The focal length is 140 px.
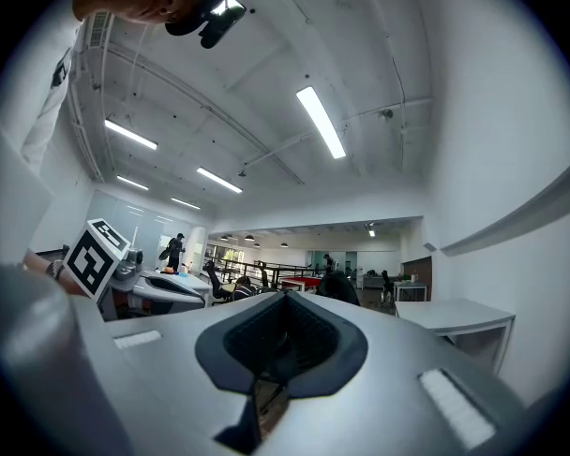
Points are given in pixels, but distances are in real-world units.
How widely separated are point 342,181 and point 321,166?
2.046 feet

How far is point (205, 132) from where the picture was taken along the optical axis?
2.453 m

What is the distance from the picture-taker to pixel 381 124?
63.86 inches

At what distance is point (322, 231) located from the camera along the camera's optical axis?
5321mm

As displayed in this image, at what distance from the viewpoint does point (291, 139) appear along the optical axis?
2380 millimetres

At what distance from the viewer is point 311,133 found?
1.994 meters

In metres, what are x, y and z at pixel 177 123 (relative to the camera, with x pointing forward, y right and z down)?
(2.143, -2.293, -2.196)

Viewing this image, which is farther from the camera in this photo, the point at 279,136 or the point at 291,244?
the point at 291,244

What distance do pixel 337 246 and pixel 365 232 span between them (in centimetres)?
128.3

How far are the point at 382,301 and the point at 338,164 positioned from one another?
4.105 meters

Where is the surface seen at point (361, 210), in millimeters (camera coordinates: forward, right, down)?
(2716, 1593, -366)

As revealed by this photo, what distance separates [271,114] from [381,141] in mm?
1958

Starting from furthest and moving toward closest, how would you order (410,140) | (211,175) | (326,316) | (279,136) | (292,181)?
(292,181) > (211,175) > (279,136) > (410,140) > (326,316)

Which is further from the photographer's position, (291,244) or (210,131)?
(291,244)

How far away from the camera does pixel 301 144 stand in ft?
8.265

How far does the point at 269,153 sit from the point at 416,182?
3.068 m

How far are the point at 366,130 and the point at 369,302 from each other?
4739mm

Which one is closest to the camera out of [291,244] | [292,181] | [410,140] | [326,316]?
[326,316]

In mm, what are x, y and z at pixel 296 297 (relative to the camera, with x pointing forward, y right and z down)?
(98, 8, 51)

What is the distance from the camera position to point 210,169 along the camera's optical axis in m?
3.859

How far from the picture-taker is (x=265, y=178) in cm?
399.8

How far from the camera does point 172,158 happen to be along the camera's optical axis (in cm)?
334.7

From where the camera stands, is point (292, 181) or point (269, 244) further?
point (269, 244)
